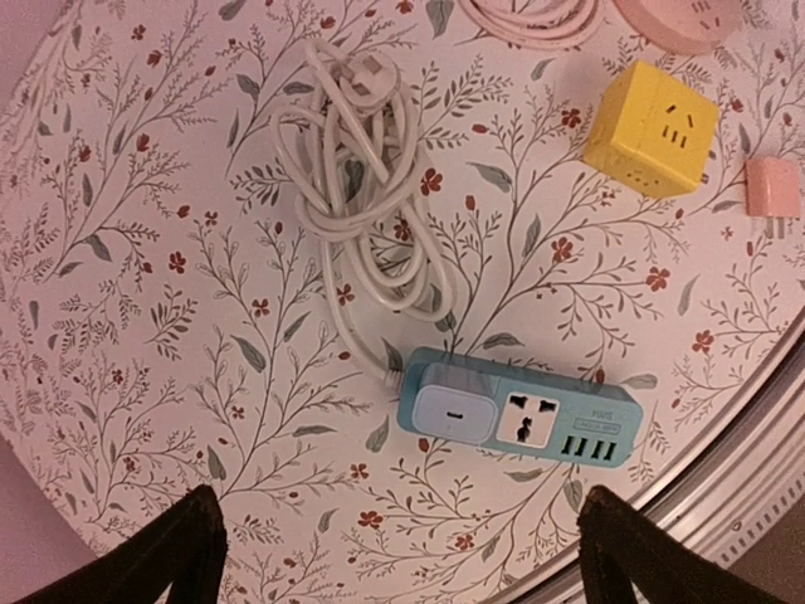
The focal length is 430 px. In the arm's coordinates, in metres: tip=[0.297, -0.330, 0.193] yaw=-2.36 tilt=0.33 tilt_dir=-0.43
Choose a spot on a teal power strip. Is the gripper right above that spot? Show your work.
Teal power strip: pixel (462, 399)
Spot straight below the gripper: (435, 340)
Error right in the picture ≈ 0.016 m
Error up in the picture ≈ -0.013 m
Picture right, in the arm's axes = (cos(yaw), sin(yaw)) = (cos(-2.36), sin(-2.36)) = (-0.710, -0.704)
Picture up, in the arm's axes = (-sin(yaw), cos(yaw)) = (0.704, -0.710)
Move = error right * picture right + error up * picture up = 0.016 * (-0.710, -0.704) + (-0.013) * (0.704, -0.710) = (-0.021, -0.002) m
New position = tip + move = (0.297, -0.330) + (-0.021, -0.002) = (0.276, -0.332) m
Length of the move = sqrt((-0.021)^2 + (-0.002)^2) = 0.021 m
Lined up (within 0.02 m)? 0.021 >= 0.02, so no
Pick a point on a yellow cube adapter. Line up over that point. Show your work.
Yellow cube adapter: pixel (655, 125)
Spot straight below the gripper: (435, 340)
Error right in the picture ≈ 0.123 m
Error up in the picture ≈ 0.132 m
Picture right, in the arm's axes = (cos(yaw), sin(yaw)) = (cos(-2.36), sin(-2.36)) = (-0.710, -0.704)
Picture up, in the arm's axes = (-sin(yaw), cos(yaw)) = (0.704, -0.710)
Move = error right * picture right + error up * picture up = 0.123 * (-0.710, -0.704) + 0.132 * (0.704, -0.710) = (0.006, -0.180) m
New position = tip + move = (0.297, -0.330) + (0.006, -0.180) = (0.303, -0.510) m
Length of the move = sqrt(0.006^2 + (-0.180)^2) = 0.180 m
Lined up before moving (within 0.02 m)? 0.180 >= 0.02, so no
